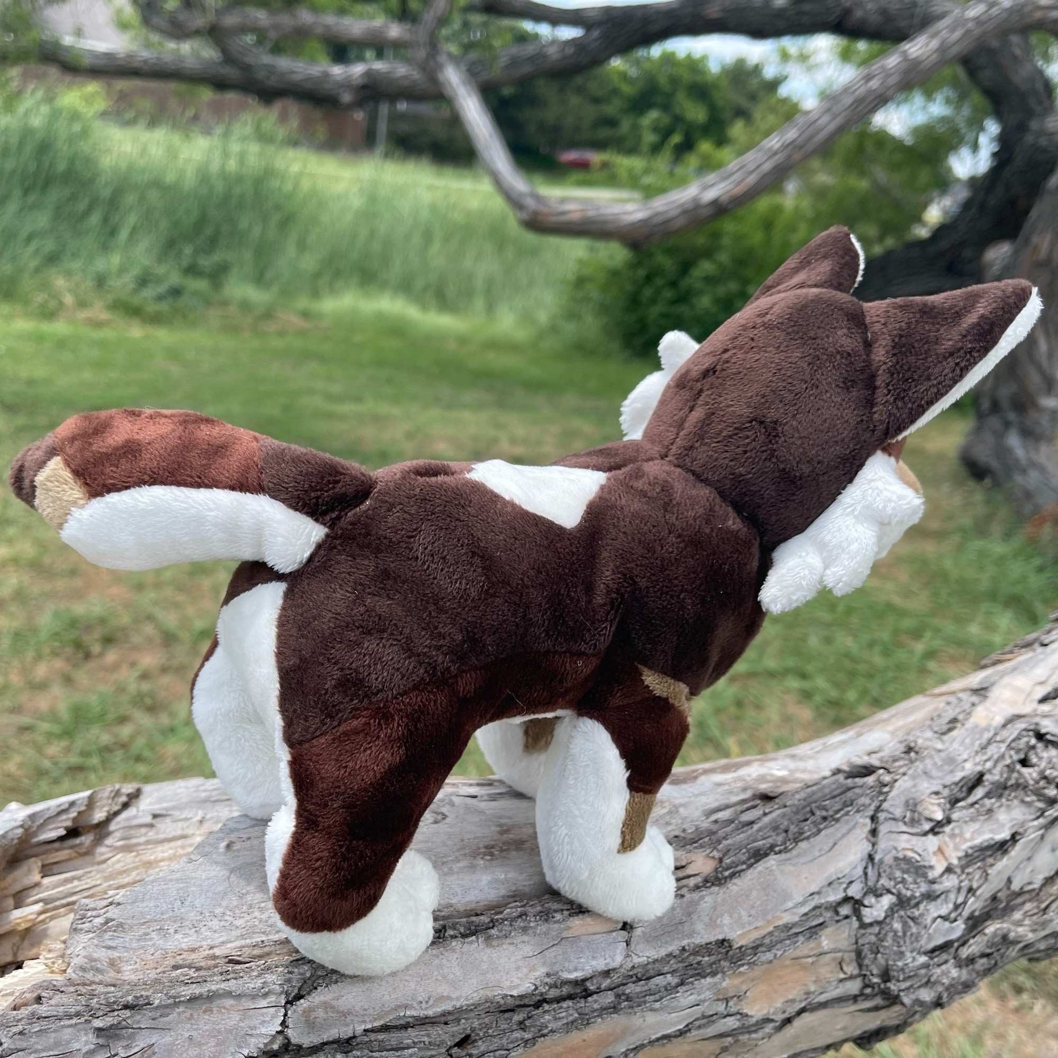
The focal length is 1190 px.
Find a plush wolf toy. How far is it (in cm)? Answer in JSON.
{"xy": [521, 591], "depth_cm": 32.9}
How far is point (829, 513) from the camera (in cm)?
36.1
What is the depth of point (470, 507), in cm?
33.3
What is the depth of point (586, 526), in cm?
34.6
